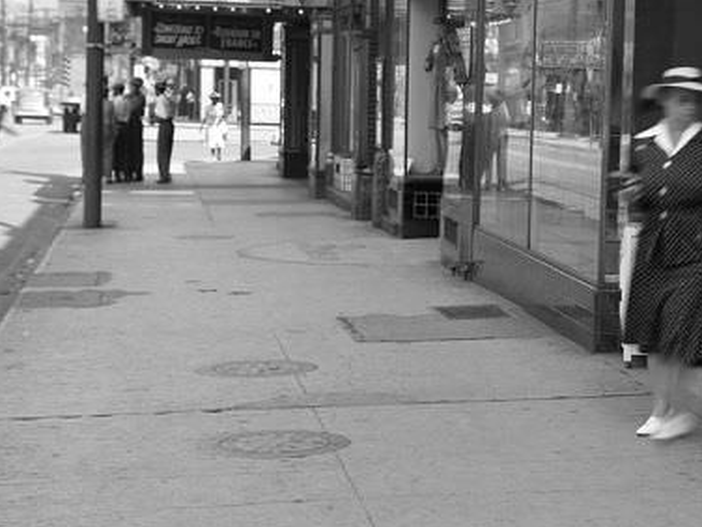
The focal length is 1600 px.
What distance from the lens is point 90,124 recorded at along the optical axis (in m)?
18.8

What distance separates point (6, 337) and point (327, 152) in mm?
12950

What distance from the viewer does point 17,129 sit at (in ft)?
189

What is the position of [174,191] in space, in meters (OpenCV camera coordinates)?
(-2.80, -1.17, 26.04)

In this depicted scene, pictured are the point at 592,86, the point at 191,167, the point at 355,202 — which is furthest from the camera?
the point at 191,167

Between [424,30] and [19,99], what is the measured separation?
54.0m

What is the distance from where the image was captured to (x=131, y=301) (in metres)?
12.9

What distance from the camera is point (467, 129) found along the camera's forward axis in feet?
46.1

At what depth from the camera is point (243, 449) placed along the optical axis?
7619mm

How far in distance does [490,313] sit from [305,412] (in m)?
3.69

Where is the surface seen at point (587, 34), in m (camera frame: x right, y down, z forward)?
(1.59, -1.54, 10.65)

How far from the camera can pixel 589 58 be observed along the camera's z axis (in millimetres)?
10615

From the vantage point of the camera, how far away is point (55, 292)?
44.2 feet

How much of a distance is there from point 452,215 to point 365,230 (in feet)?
13.4

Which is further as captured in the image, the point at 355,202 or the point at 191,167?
the point at 191,167

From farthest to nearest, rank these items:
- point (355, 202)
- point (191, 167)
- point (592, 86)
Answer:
point (191, 167) > point (355, 202) > point (592, 86)

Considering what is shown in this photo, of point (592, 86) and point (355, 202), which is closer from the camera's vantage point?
point (592, 86)

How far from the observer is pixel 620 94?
10117 mm

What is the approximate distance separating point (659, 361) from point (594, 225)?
2817mm

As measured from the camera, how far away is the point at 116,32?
71.9ft

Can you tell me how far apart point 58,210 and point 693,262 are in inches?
636

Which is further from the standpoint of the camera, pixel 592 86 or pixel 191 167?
pixel 191 167

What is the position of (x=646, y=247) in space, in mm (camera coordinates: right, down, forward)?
(1439, -75, 7709)
